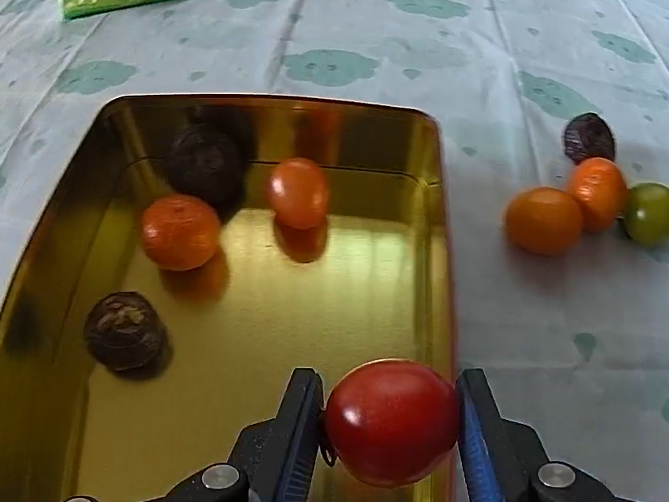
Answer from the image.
In this image, would the red tomato @ (391, 423) be right or left of the open gold tin @ (19, 323)?
Answer: right
The red tomato @ (391, 423) is where the dark fruit @ (588, 138) has to end up. Which way does it move, left or right?
Answer: left
Is the red tomato @ (391, 423) under 0.014 metres across?
Answer: no
If the robot picked up the dark fruit @ (588, 138), which way would it have to carry it in the image to reach the open gold tin @ (19, 323), down or up?
Answer: down
If the robot picked up the green tomato @ (652, 213), would it need to carry it left or right to reach the red tomato @ (391, 423)?
Answer: left
